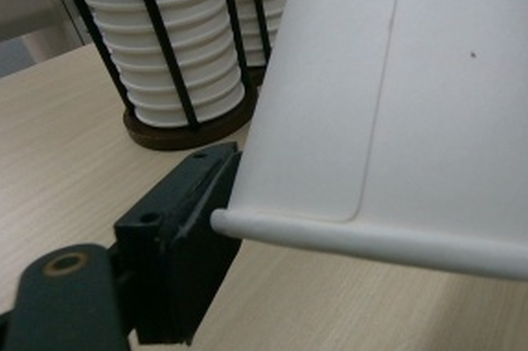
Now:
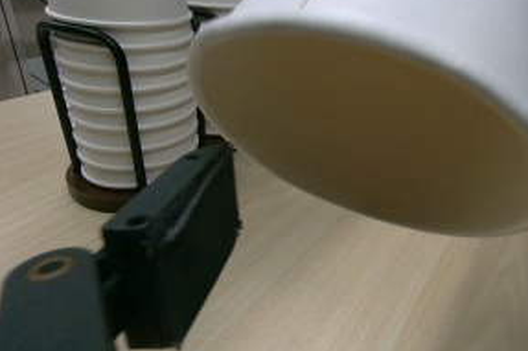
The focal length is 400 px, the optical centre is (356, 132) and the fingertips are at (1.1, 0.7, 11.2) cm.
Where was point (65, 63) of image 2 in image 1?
[96, 5]
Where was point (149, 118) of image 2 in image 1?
[188, 53]
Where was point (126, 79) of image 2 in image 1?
[156, 15]
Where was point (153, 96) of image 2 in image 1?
[187, 30]
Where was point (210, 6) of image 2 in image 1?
out of view
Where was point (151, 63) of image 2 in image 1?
out of view
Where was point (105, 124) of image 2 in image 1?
[147, 64]
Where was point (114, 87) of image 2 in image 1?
[147, 24]
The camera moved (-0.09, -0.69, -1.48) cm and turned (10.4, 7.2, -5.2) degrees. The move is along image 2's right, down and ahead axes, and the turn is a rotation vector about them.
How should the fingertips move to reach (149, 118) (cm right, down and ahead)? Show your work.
Match in image 1: (188, 53)
Lens distortion: small
Without the rotation = (188, 53) rotated by (-10.4, -7.2, 5.2) degrees = (135, 106)
Parallax in x = 135 - 149 = -14 px
Pixels from centre = 135 - 356 = -221 px
Depth = (focal length * move right - pixels from centre * move ahead) / parallax = (400 * (-0.09) - (-221) * (-1.48)) / (-14) = (-36 - 327.08) / (-14) = -363.08 / (-14) = 25.9 cm
Right of the camera = (x - centre x) * depth / focal length = (149 - 356) * 25.9 / 400 = -13.4 cm
Down from the camera = (y - centre y) * depth / focal length = (118 - 132) * 25.9 / 400 = -0.9 cm
Offset = (right, down, depth) - fingertips = (-13.4, -0.9, 25.9) - (1.1, 0.7, 11.2) = (-14.5, -1.6, 14.7) cm
Between the fingers? no
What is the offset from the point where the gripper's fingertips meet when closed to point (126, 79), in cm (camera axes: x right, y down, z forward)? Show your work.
Match in image 1: (156, 15)
Lens distortion: small
Without the rotation = (156, 15) rotated by (-10.4, -7.2, 5.2) degrees = (108, 65)
Parallax in x = 108 - 126 = -18 px
Pixels from centre = 108 - 356 = -248 px
Depth = (focal length * move right - pixels from centre * move ahead) / parallax = (400 * (-0.09) - (-248) * (-1.48)) / (-18) = (-36 - 367.04) / (-18) = -403.04 / (-18) = 22.4 cm
Right of the camera = (x - centre x) * depth / focal length = (126 - 356) * 22.4 / 400 = -12.9 cm
Down from the camera = (y - centre y) * depth / focal length = (79 - 132) * 22.4 / 400 = -3.0 cm
Offset = (right, down, depth) - fingertips = (-12.9, -3.0, 22.4) - (1.1, 0.7, 11.2) = (-14.0, -3.7, 11.2) cm
Between the fingers? no
